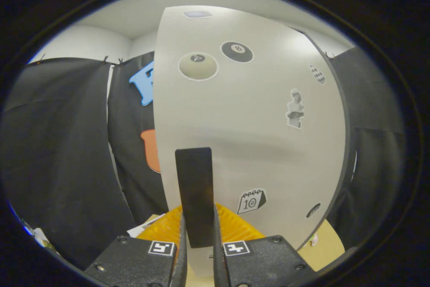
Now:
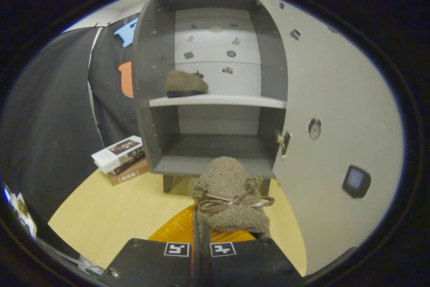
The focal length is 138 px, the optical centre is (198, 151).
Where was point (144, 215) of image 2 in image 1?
hidden
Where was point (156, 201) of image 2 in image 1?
hidden
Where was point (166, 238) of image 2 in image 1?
on the gripper
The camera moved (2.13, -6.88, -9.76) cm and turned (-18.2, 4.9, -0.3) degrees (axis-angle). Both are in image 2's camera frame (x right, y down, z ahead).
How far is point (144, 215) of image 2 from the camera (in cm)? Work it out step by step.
Match in image 1: hidden, so can't triangulate
Depth by eye ≈ 37.3 cm
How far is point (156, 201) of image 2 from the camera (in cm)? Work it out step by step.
Match in image 1: hidden, so can't triangulate
Depth by eye ≈ 44.3 cm
